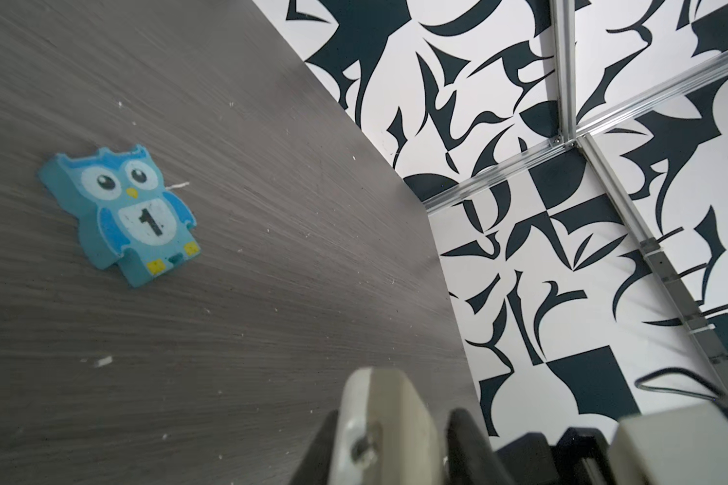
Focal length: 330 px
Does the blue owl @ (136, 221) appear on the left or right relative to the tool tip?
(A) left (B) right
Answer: A
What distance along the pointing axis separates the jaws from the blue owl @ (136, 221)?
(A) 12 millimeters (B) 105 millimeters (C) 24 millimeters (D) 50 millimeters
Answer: B
